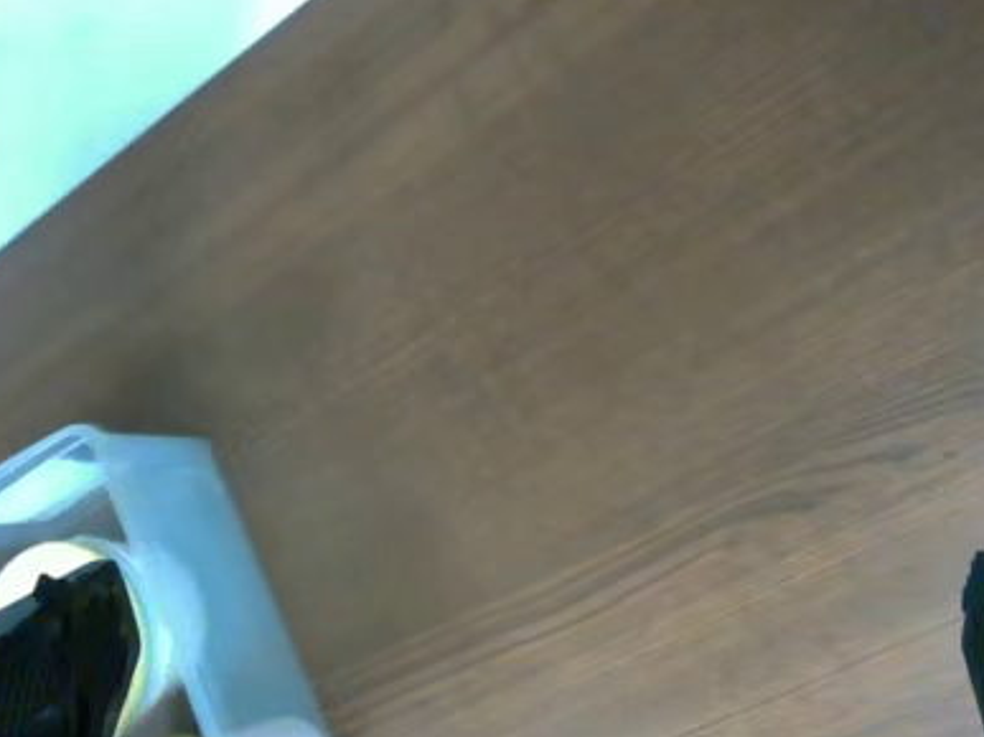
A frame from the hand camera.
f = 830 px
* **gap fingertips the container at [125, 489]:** 41.0 cm
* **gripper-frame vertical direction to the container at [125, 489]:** down
